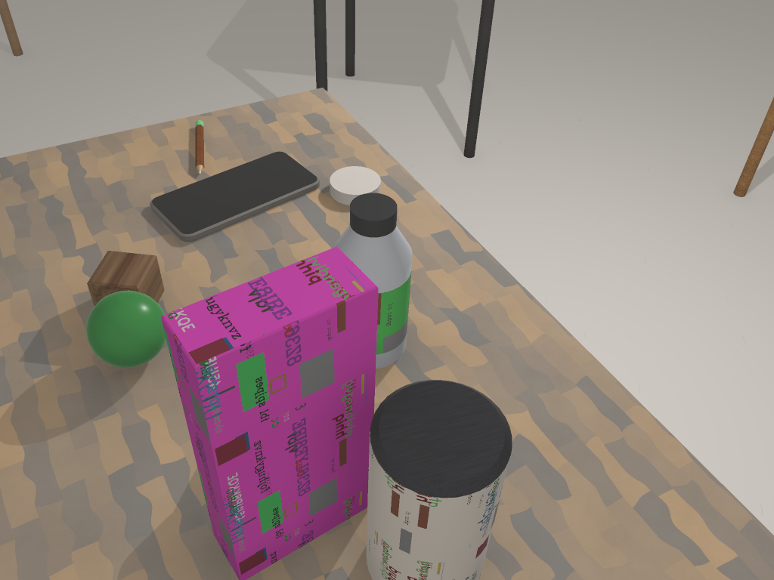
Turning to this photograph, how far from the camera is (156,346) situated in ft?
1.638

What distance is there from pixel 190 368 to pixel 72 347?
28.0cm

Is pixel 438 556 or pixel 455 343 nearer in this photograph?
pixel 438 556

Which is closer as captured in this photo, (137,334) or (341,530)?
(341,530)

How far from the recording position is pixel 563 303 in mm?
1468

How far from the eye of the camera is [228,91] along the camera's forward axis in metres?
2.080

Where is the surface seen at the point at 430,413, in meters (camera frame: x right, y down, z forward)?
(0.020, 0.058, 0.343)

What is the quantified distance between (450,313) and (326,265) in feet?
0.828

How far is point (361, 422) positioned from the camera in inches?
14.96

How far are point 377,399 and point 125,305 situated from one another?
0.593 ft

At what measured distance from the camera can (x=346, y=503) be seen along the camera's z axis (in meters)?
0.422

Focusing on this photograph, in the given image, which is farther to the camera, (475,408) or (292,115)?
(292,115)

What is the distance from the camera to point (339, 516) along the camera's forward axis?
1.399ft

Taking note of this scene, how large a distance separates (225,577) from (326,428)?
4.60 inches

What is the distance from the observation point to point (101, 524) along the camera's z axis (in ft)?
1.403

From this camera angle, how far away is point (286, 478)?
36.9cm

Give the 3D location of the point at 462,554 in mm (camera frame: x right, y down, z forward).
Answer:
(37, 128, 355)
